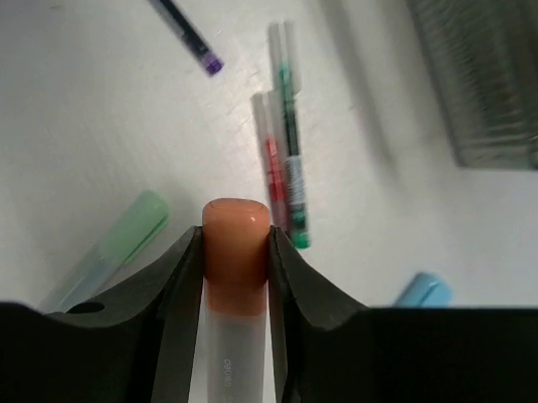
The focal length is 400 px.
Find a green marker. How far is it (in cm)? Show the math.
Position in the image: (281, 31)
Endpoints: (280, 23), (305, 247)
Size in the image = √((305 - 280)² + (247 - 23)²) = 225 px
Actual size ≈ 14.2 cm
Distance = focal length · actual size / size in the image = 400 · 14.2 / 225 = 25.2 cm
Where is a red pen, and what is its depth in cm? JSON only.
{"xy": [263, 101], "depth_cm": 24.7}
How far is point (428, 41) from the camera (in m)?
0.26
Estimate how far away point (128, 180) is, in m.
0.24
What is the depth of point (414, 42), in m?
0.26
